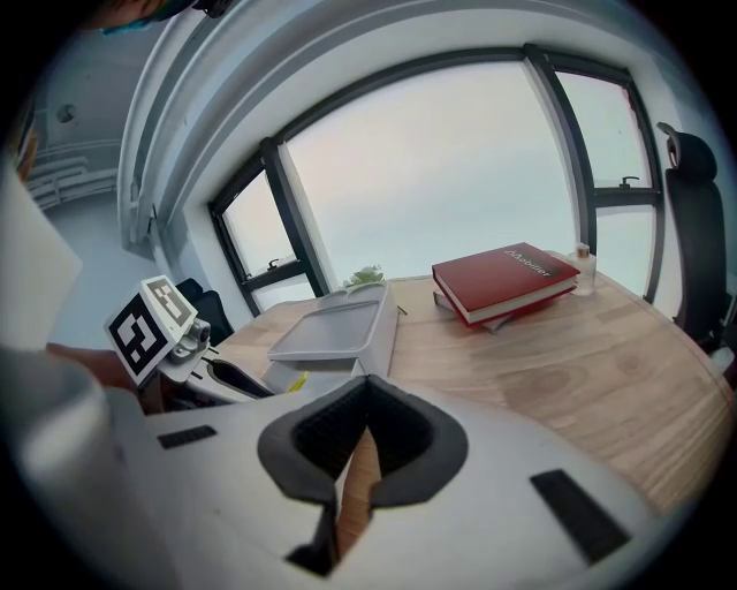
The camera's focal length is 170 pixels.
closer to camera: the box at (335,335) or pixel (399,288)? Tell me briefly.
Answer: The closer one is the box at (335,335).
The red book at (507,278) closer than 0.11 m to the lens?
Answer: No.
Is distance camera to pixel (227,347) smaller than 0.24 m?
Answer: No.
